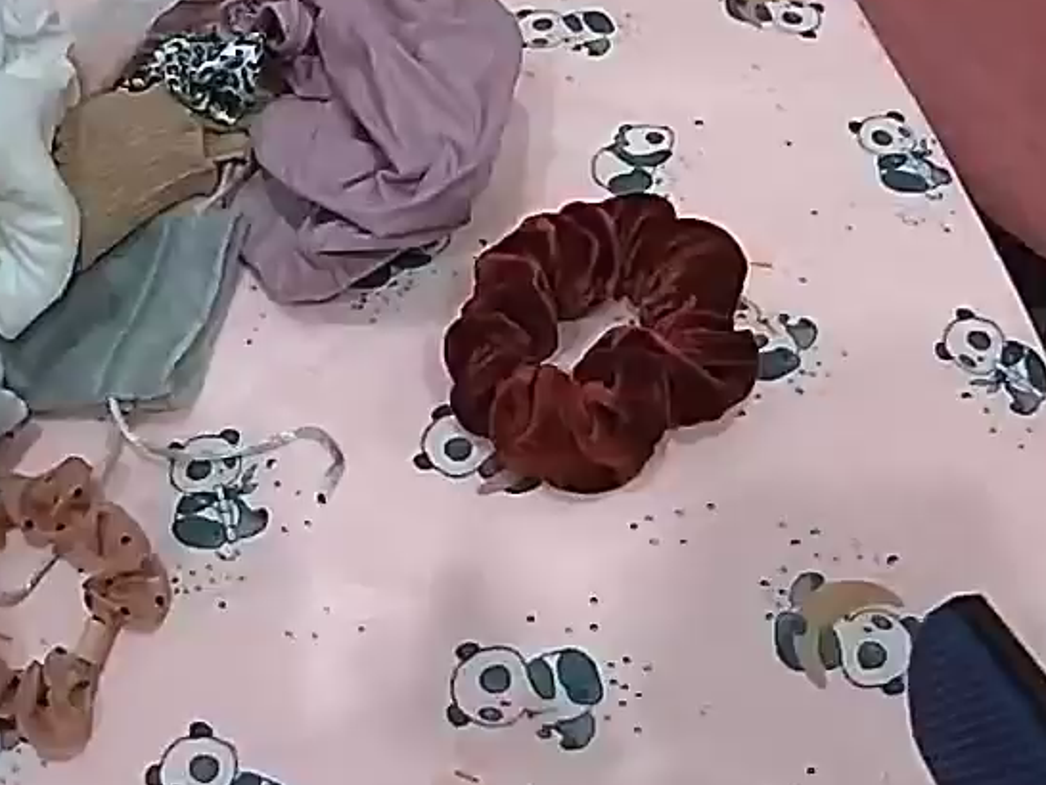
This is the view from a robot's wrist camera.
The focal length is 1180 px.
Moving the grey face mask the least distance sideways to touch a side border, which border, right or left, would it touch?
left
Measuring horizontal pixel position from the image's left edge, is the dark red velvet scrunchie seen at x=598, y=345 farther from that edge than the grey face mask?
yes
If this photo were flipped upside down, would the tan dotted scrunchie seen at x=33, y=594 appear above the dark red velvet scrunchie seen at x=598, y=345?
yes
